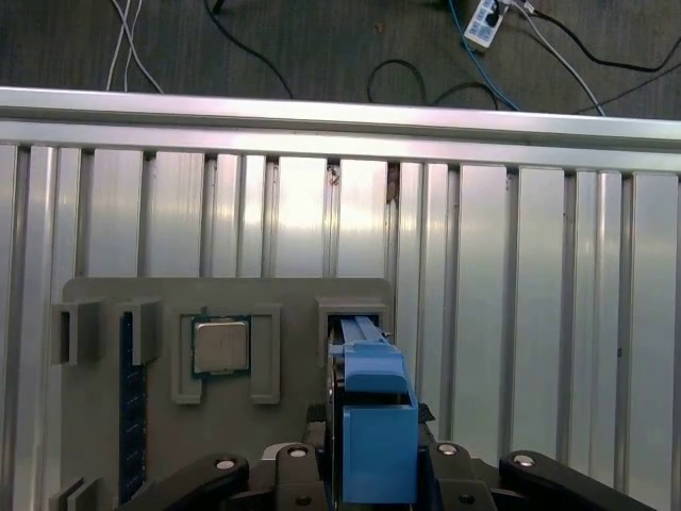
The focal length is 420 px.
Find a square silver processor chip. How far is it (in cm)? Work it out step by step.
Position in the image: (220, 341)
Opposite edges: (194, 346), (248, 346)
Size in pixels = 248 − 194 = 54 px
Actual size ≈ 3.2 cm
Depth = focal length × actual size / size in pixels = 420 × 3.2 / 54 = 24.9 cm
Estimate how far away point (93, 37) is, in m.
1.11
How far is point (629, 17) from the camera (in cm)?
117.5
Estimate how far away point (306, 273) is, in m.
0.28
